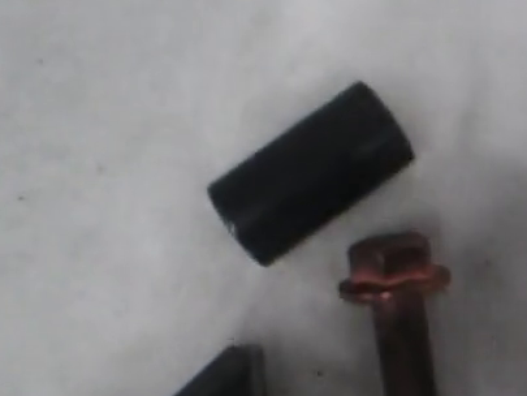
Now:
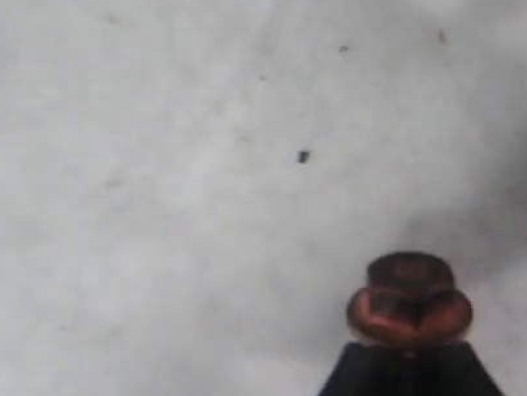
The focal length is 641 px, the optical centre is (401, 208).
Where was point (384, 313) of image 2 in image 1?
moved
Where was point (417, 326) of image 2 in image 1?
moved
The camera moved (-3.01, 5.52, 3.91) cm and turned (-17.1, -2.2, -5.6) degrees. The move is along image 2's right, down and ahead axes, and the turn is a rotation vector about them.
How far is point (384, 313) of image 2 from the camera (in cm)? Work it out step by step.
Match in image 1: it moved, so can't triangulate
Estimated depth ≈ 10.0 cm
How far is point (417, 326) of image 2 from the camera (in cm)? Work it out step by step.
Match in image 1: it moved, so can't triangulate
Estimated depth ≈ 9.9 cm
